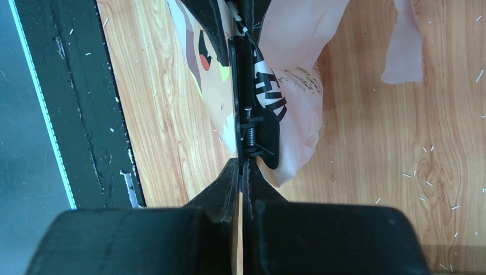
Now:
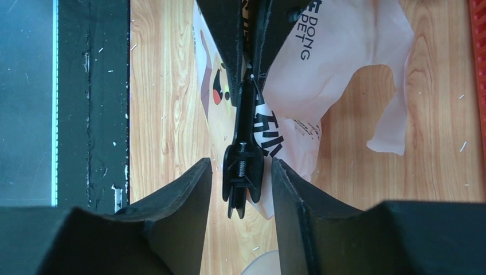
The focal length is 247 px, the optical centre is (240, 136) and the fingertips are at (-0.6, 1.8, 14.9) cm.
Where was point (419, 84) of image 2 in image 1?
[429, 12]
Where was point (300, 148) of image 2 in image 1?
[303, 107]
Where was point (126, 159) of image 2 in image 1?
[128, 143]
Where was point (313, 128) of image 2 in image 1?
[311, 82]
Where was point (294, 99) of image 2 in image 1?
[291, 47]
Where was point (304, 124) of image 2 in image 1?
[303, 78]
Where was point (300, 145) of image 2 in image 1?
[302, 104]
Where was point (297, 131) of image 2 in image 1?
[297, 87]
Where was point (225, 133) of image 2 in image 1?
[221, 101]
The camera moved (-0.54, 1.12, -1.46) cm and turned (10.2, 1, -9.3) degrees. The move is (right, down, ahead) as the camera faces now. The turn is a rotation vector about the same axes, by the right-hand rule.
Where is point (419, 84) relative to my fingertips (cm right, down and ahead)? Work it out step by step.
Match in image 1: (429, 12)
Lens distortion: small
With the camera's turn undone = (429, 12) rotated by (-10.2, -1, 9.3) degrees = (424, 93)
Disparity in y = 93 − 84 = 9 px, too small to triangulate
Depth by eye ≈ 27.7 cm
Right of the camera ≈ 20.4 cm
Down from the camera ≈ -5.9 cm
From the fingertips = (right, down, depth) − fingertips = (20.4, -5.9, 27.7) − (-0.6, 1.8, 14.9) = (21.0, -7.7, 12.8) cm
If I closed now, would that point be between the fingertips? no
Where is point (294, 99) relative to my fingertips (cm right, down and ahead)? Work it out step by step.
Match in image 1: (291, 47)
Lens distortion: small
With the camera's turn undone = (291, 47) rotated by (-10.2, -1, 9.3) degrees = (294, 103)
Disparity in y = 103 − 99 = 4 px, too small to triangulate
Depth by eye ≈ 18.9 cm
Right of the camera = (x − centre x) × depth / focal length = (294 − 240) × 18.9 / 247 = 4.1 cm
Down from the camera = (y − centre y) × depth / focal length = (99 − 136) × 18.9 / 247 = -2.8 cm
From the fingertips = (right, down, depth) − fingertips = (4.1, -2.8, 18.9) − (-0.6, 1.8, 14.9) = (4.7, -4.6, 4.0) cm
If I closed now, would that point be between the fingertips? no
